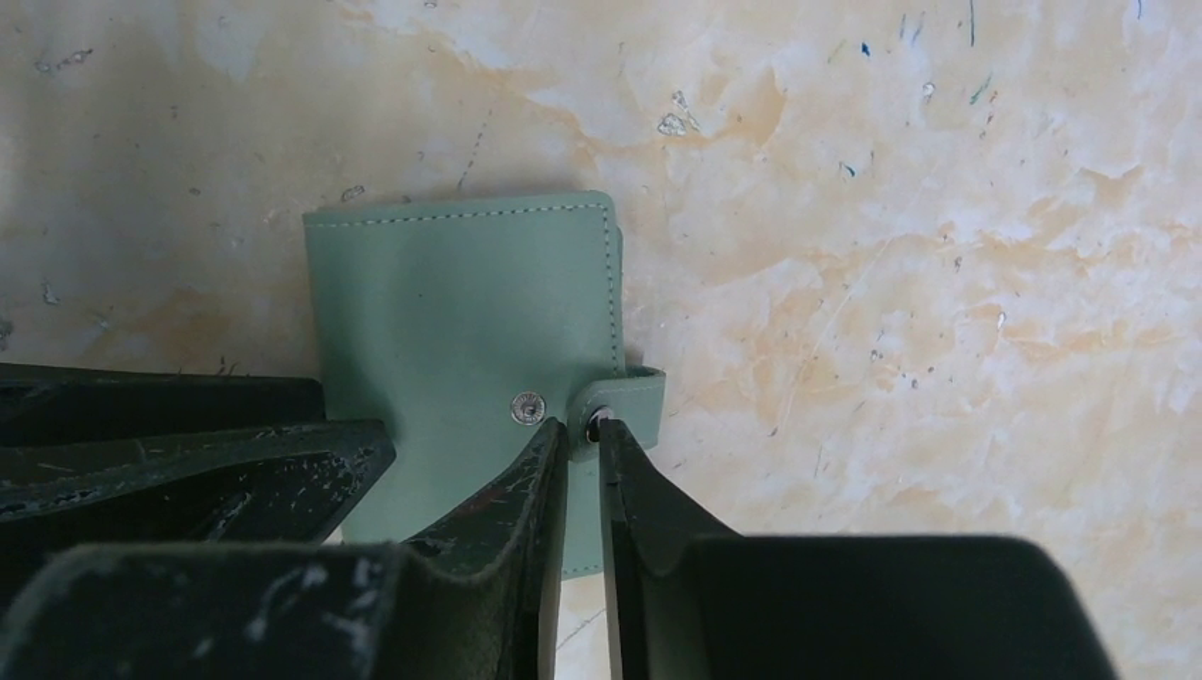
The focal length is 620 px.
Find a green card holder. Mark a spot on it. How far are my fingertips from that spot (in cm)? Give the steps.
Where the fingertips would meet: at (585, 428), depth ≈ 14.9 cm
Green card holder: at (465, 286), depth ≈ 14.7 cm
Forward = object depth - fingertip depth = 14.7 - 14.9 = -0.2 cm
Right of the fingertips ≈ -2.9 cm
Down from the fingertips ≈ -3.4 cm
Straight-line distance = √(forward² + right² + down²) = √((-0.2)² + (-2.9)² + (-3.4)²) = 4.5 cm
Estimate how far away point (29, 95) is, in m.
0.13
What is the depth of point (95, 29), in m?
0.13
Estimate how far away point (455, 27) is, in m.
0.15
